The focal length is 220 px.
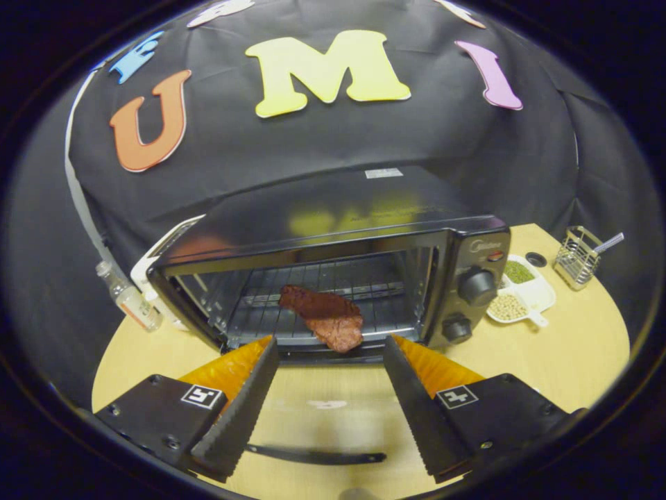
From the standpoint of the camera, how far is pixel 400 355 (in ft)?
0.371

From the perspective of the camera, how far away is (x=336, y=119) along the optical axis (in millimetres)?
416

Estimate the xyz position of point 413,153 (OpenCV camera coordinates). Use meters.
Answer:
(0.186, -0.258, 0.453)

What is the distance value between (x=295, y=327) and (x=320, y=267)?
0.443ft

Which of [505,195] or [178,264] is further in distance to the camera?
[505,195]

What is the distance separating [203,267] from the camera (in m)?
0.161

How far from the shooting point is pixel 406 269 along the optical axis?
265mm

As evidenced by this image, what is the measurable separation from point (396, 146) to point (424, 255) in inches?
14.99

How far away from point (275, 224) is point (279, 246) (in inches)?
1.81

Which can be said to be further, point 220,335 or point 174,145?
point 174,145

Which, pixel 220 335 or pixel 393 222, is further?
pixel 220 335

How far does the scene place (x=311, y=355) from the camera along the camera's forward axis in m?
0.241

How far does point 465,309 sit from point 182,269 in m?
0.268

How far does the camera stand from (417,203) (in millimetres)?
183

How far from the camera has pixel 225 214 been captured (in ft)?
0.850

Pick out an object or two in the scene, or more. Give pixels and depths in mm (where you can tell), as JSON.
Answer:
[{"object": "table", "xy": [578, 347]}, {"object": "dish", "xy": [533, 295]}, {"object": "bottle", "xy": [128, 297]}, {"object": "meat", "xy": [328, 318], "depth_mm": 239}, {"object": "holder", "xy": [576, 258]}, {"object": "oven", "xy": [328, 278], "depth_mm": 341}]

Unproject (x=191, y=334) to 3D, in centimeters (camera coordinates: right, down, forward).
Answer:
(-25.7, 17.4, 31.7)

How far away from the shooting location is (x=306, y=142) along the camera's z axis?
0.441m
